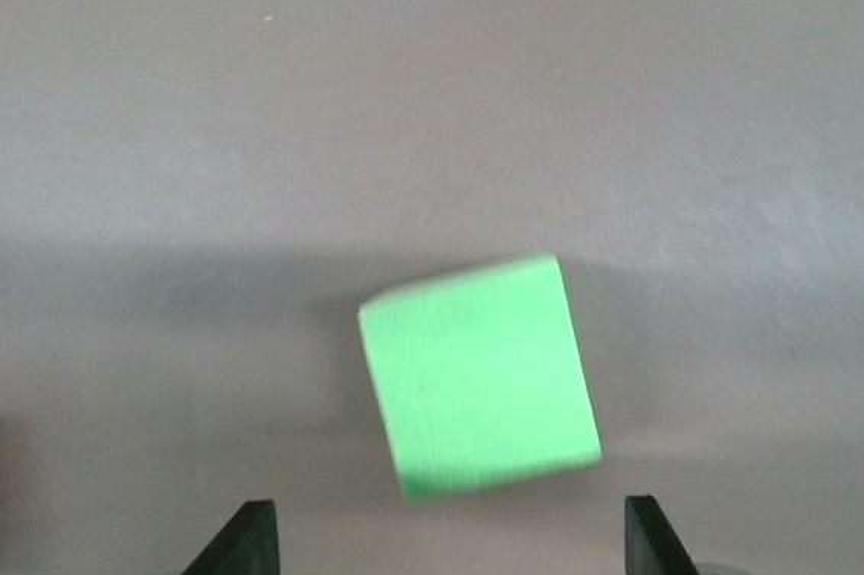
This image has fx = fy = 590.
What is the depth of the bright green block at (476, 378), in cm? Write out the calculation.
Actual size: about 6.5 cm
Opposite edges: (378, 401), (578, 356)
Size in pixels = sqrt((578 - 378)^2 + (401 - 356)^2) = 205 px
Distance from the camera = focal length * actual size / size in pixels = 590 * 6.5 / 205 = 18.7 cm
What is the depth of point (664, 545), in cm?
12.3
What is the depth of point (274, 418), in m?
0.237
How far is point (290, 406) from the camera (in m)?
0.236
